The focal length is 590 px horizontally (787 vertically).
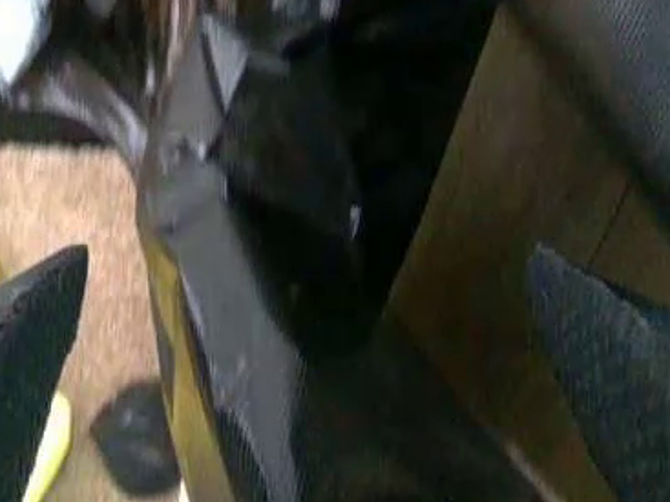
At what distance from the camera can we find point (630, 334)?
10.6 cm

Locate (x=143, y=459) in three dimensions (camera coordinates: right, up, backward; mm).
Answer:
(-125, -103, -374)

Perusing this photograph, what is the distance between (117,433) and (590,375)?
331 millimetres

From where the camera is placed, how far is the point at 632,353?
10.5cm

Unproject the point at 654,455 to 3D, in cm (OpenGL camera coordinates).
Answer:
(5.0, -2.4, -10.0)

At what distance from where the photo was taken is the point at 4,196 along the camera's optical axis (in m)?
0.439

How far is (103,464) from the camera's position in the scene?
37.1cm

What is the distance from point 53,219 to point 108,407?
13.6 centimetres

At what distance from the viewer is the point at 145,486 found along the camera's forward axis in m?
0.370

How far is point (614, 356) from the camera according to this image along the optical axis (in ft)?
0.360

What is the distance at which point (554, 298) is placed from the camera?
4.99 inches

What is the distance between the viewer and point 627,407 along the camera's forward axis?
106mm

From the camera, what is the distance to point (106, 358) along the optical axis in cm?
40.7

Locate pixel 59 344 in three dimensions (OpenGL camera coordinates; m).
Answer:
(-0.051, -0.013, -0.105)
